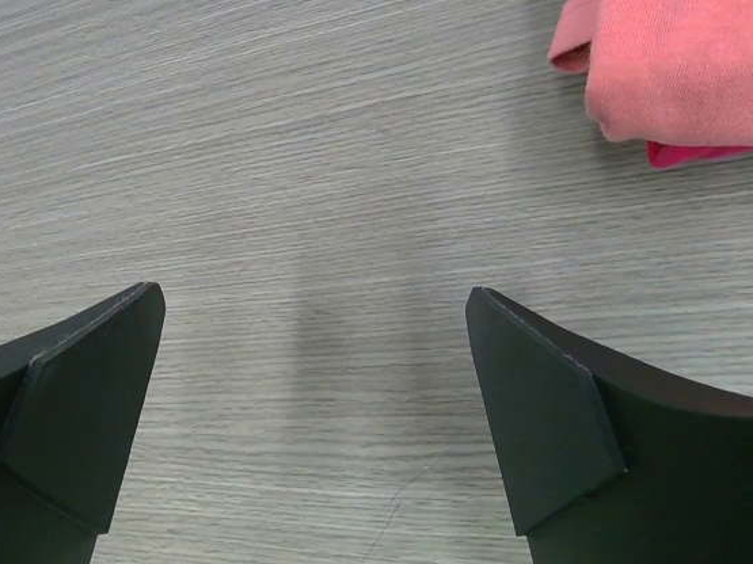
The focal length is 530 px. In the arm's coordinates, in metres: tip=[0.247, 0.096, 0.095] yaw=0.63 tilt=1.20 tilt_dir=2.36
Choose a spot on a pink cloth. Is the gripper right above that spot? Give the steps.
Pink cloth: at (654, 25)
Where the gripper would land: (386, 333)
Offset right in the image: about 0.092 m
Offset up in the image: about 0.062 m
Image right, in the arm's axes = (cos(yaw), sin(yaw)) = (cos(0.63), sin(0.63)) = (0.808, 0.589)
Image up, in the arm's axes = (-sin(yaw), cos(yaw)) = (-0.589, 0.808)
Move = offset right * image right + offset up * image up = 0.092 * (0.808, 0.589) + 0.062 * (-0.589, 0.808) = (0.038, 0.104) m
Target = tip + move = (0.247, 0.096) + (0.038, 0.104) = (0.285, 0.200) m
Distance to move = sqrt(0.038^2 + 0.104^2) = 0.111 m
Lined up (within 0.02 m)? 0.111 >= 0.02, so no
